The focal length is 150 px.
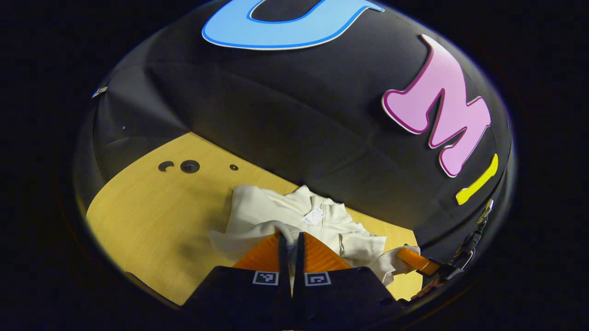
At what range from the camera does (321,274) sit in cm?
6.1

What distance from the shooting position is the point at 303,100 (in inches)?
8.67

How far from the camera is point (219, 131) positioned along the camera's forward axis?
1.062ft

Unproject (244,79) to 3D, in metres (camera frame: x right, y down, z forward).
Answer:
(-0.087, -0.183, 0.205)

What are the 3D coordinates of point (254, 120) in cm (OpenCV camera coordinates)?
(-7.8, -11.3, 27.4)

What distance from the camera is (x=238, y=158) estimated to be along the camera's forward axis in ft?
1.41

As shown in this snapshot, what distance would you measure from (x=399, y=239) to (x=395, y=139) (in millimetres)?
472

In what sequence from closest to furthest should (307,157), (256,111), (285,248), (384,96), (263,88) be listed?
1. (285,248)
2. (384,96)
3. (263,88)
4. (256,111)
5. (307,157)

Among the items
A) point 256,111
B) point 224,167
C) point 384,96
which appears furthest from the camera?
point 224,167

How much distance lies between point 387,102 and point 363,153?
12.5 centimetres

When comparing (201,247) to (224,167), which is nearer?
(201,247)

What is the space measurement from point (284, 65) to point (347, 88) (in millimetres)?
107

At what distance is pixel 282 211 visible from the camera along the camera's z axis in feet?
1.08

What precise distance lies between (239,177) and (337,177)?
258 mm

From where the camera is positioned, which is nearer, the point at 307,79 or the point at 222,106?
the point at 307,79

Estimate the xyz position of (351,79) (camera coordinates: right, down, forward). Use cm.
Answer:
(8.8, -15.6, 17.2)

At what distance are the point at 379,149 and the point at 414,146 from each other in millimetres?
80

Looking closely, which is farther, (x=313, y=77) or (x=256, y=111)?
(x=256, y=111)

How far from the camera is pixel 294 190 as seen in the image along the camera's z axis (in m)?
0.42

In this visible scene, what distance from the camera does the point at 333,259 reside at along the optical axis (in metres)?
0.08

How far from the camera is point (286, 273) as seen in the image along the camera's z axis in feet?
0.22

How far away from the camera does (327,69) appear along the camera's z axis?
6.69 inches

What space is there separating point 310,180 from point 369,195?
0.569 feet
